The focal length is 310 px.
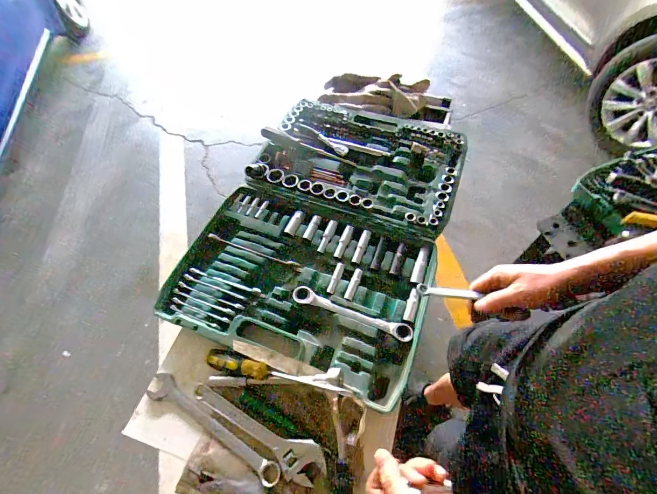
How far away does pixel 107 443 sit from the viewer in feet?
3.90

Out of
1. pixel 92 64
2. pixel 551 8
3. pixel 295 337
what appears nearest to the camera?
pixel 295 337

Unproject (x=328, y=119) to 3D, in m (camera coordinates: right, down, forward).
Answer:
(0.001, -0.299, 0.742)

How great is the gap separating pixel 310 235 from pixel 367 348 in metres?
0.23

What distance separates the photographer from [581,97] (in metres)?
1.50

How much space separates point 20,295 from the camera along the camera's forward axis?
4.760 ft

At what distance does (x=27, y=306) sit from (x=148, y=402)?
146.5 cm

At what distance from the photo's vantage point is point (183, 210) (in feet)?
5.44

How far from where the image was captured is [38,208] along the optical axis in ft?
5.18

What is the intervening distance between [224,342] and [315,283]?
0.590ft

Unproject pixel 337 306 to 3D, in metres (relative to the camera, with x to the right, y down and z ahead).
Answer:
(0.015, 0.101, 0.537)

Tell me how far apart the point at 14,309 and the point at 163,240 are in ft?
2.23

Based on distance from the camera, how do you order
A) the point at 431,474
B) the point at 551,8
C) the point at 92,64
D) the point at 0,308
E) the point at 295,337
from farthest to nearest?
the point at 92,64 > the point at 0,308 > the point at 551,8 > the point at 295,337 > the point at 431,474

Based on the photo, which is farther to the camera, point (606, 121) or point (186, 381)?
point (606, 121)

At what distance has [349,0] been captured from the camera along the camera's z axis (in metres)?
0.60

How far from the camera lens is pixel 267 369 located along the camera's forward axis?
479mm

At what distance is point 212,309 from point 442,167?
531mm

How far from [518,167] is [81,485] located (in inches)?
92.38

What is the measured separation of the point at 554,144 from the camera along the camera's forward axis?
161.0 cm

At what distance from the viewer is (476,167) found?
1.75m

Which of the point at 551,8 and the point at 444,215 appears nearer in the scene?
the point at 444,215

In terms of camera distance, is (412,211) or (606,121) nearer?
(412,211)

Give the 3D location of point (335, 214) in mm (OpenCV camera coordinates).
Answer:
(14, -64, 620)
